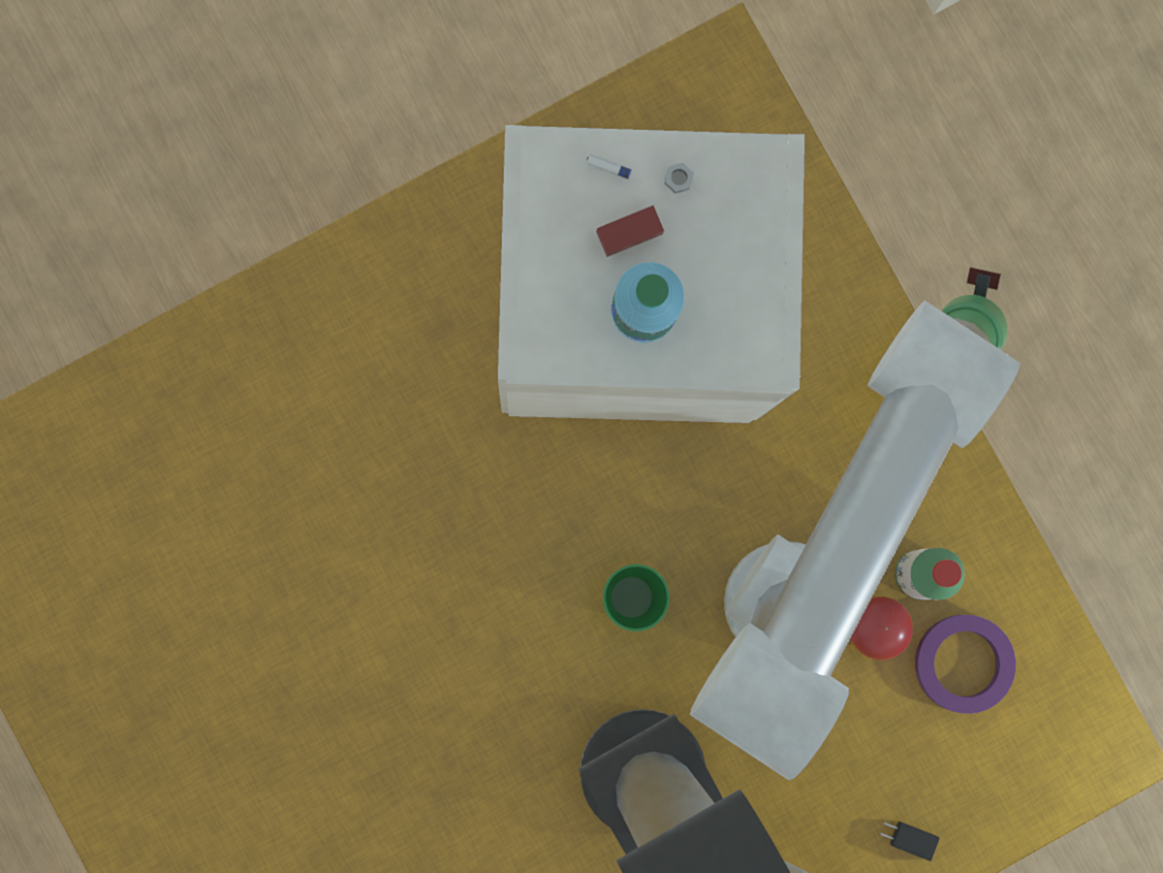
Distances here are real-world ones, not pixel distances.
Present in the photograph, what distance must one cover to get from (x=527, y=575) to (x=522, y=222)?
1.740 feet

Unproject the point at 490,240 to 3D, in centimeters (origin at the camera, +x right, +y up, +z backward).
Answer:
(-10.6, 22.9, -255.7)

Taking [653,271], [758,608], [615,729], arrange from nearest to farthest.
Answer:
1. [653,271]
2. [758,608]
3. [615,729]

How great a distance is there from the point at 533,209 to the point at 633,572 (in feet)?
1.689

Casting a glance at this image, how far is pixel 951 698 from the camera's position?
251.0 centimetres

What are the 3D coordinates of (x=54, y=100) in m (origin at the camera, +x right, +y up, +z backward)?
(-0.795, 0.507, -3.302)

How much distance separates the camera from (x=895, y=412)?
2.202 m

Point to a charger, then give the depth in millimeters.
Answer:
(913, 840), 2497 millimeters

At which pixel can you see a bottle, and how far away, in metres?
(929, 573), 2.394 metres

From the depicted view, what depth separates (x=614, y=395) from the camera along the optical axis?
7.335 ft

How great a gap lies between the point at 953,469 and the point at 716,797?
51.3cm

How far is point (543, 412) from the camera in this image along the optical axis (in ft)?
8.142

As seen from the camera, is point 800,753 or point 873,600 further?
point 873,600

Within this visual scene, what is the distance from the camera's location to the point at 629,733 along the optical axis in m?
2.486

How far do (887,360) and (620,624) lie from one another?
43.8cm

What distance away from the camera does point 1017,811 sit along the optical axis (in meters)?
2.527

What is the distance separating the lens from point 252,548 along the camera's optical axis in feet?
8.282

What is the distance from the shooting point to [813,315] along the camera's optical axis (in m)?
2.560

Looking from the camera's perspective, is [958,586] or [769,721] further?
[958,586]
